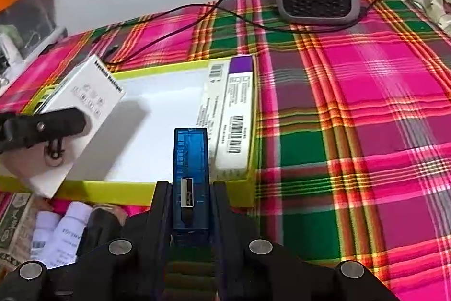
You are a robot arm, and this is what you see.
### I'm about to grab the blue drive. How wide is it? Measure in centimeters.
1.5 cm.

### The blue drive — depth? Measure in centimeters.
12.6 cm.

